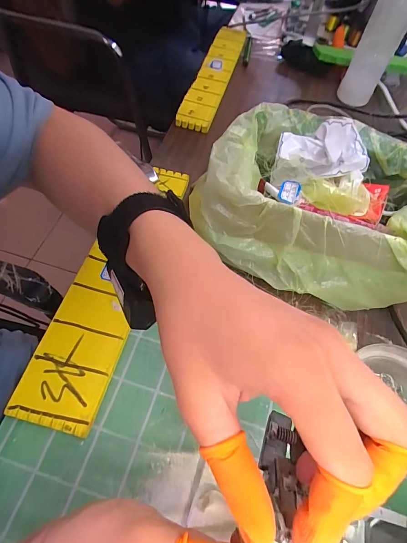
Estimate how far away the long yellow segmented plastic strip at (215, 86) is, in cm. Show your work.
Opposite edges: (232, 28), (189, 129)
Actual size ≈ 21.3 cm
Size in the image = √((232 - 189)² + (129 - 28)²) = 110 px
Focal length ≈ 310 px
Distance = focal length · actual size / size in the image = 310 · 21.3 / 110 = 60.0 cm
